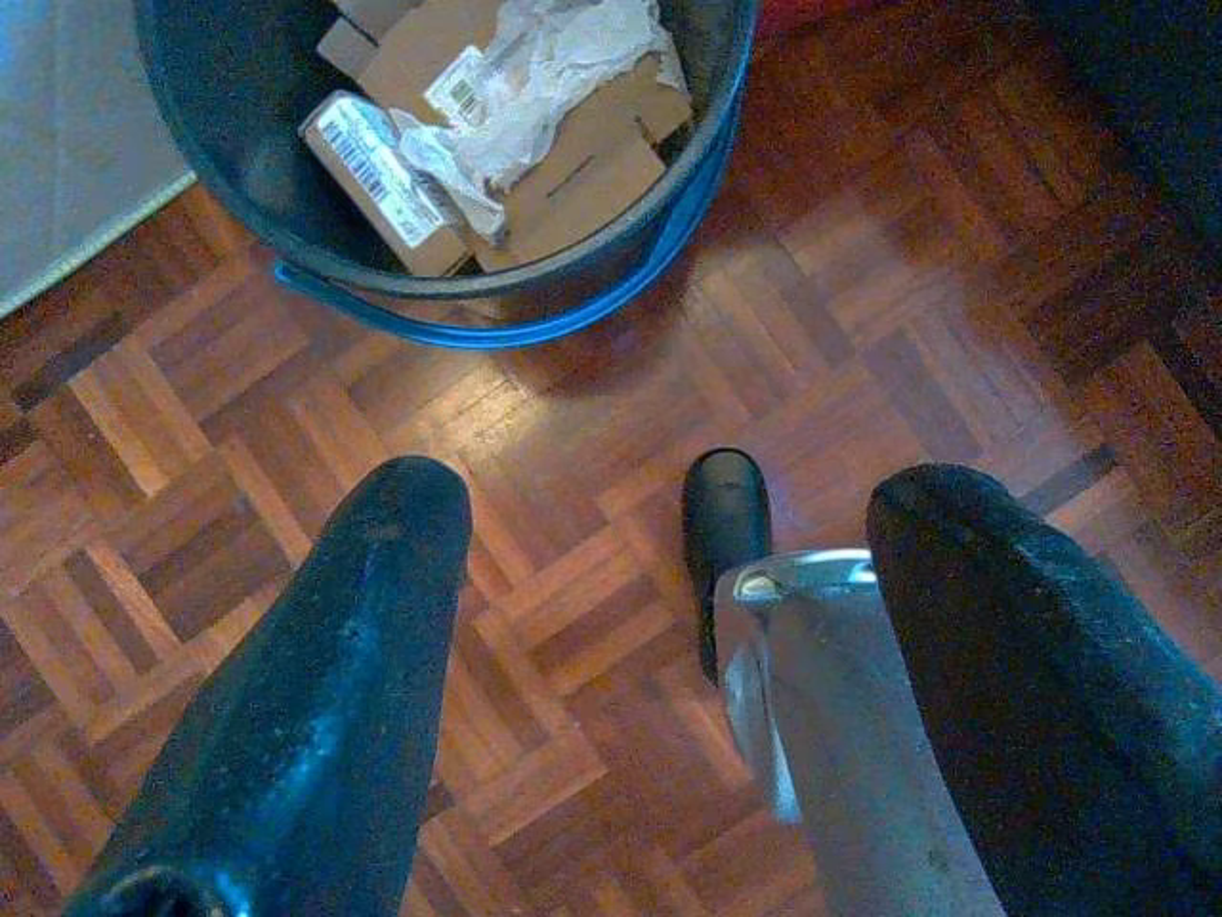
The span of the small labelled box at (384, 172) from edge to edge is 4.1 cm.
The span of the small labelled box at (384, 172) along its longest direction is 12.5 cm.
